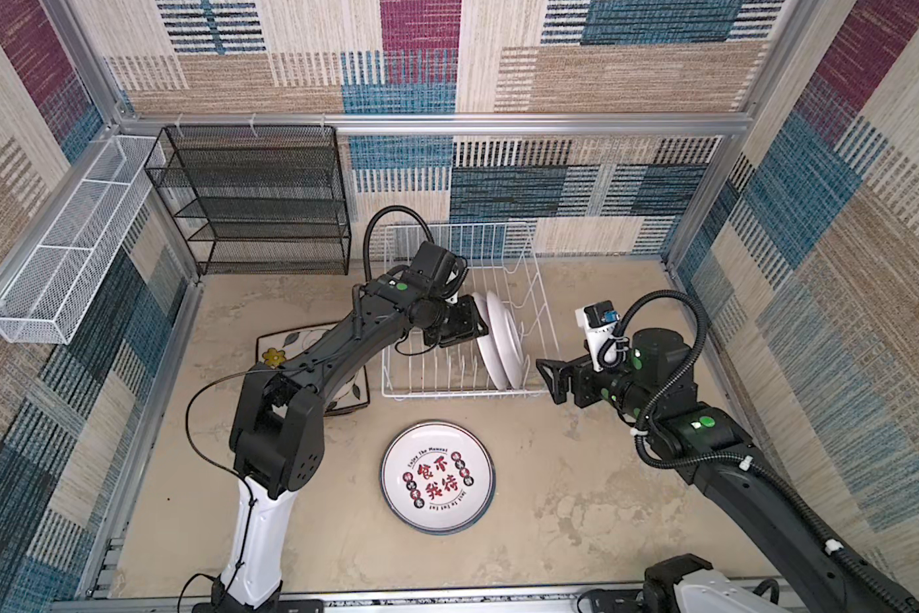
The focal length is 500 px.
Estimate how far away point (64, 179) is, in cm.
81.7
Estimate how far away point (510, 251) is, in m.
1.256
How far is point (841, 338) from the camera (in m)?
0.778
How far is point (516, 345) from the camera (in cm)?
90.5
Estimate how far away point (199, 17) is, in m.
0.815
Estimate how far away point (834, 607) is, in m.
0.426
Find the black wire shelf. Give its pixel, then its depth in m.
(245, 198), 1.112 m
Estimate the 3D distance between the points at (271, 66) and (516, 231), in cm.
64.3
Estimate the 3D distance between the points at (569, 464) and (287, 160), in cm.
81.4
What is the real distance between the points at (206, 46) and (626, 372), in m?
0.851
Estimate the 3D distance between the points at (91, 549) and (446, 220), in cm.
94.8
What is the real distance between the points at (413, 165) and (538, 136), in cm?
26.2
